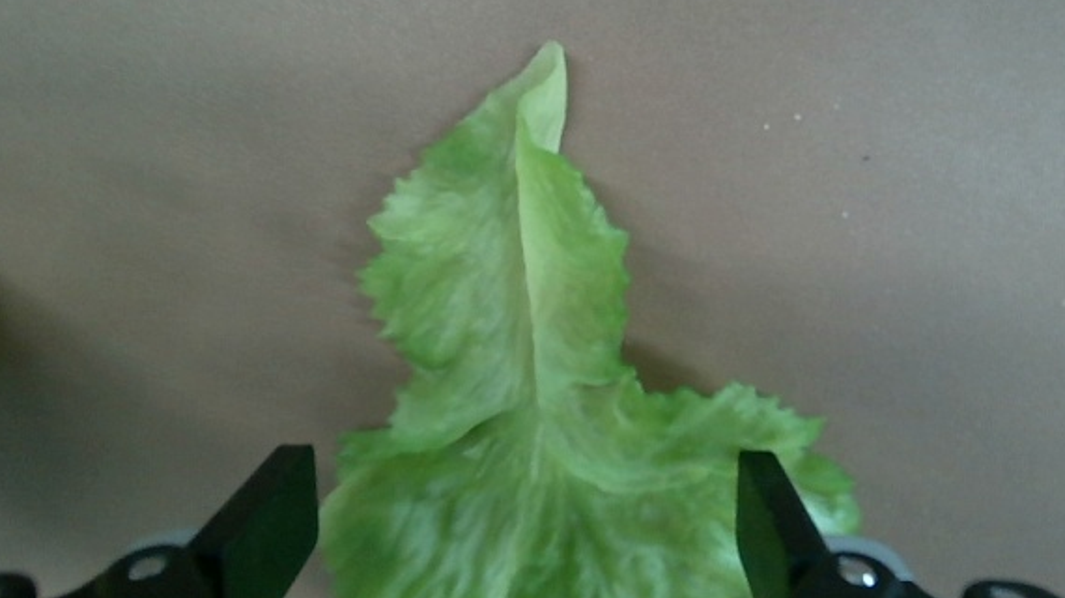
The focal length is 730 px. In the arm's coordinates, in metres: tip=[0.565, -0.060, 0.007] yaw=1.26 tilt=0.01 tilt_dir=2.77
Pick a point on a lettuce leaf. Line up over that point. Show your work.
Lettuce leaf: pixel (522, 370)
Going straight down, the gripper lands at: (532, 466)
Offset right in the picture ≈ -0.001 m
Offset up in the picture ≈ 0.023 m
Picture right, in the arm's axes = (cos(yaw), sin(yaw)) = (cos(1.26), sin(1.26)) = (0.306, 0.952)
Picture up, in the arm's axes = (-sin(yaw), cos(yaw)) = (-0.952, 0.306)
Move = offset right * picture right + offset up * picture up = -0.001 * (0.306, 0.952) + 0.023 * (-0.952, 0.306) = (-0.022, 0.006) m
Target = tip + move = (0.565, -0.060) + (-0.022, 0.006) = (0.543, -0.054) m
Distance to move = sqrt((-0.022)^2 + 0.006^2) = 0.023 m
Lined up to begin with (within 0.02 m)? 0.023 >= 0.02, so no
